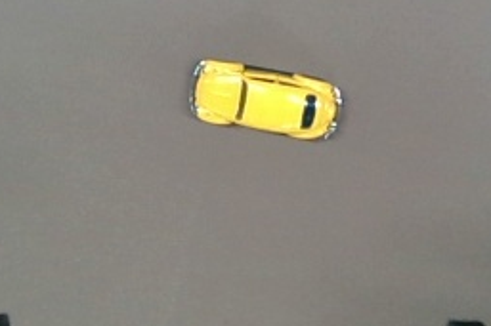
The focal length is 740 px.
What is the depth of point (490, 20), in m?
0.556
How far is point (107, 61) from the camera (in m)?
0.576
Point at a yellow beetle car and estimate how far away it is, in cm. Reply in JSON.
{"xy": [289, 103], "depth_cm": 53.7}
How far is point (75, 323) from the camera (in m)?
0.601
